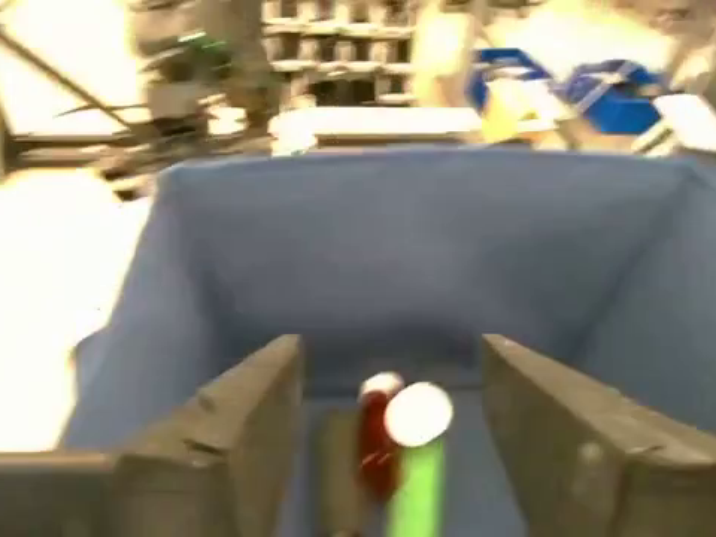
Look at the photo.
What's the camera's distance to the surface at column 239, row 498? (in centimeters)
6.4

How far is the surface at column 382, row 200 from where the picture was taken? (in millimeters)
351

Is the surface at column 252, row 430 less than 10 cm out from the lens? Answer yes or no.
Yes.

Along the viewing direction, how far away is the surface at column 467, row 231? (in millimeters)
378

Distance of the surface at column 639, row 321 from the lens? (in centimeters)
39.4

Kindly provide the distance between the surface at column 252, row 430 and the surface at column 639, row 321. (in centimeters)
40.6

